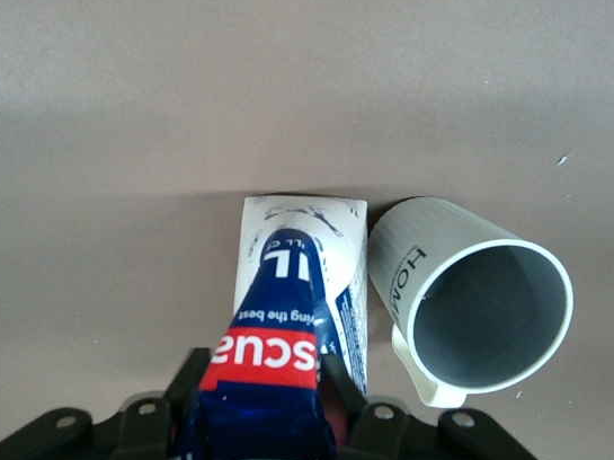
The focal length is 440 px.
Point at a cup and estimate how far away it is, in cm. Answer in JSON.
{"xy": [478, 298], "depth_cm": 27.4}
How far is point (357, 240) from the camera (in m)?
0.242
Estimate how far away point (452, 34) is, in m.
0.258
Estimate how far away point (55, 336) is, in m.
0.294
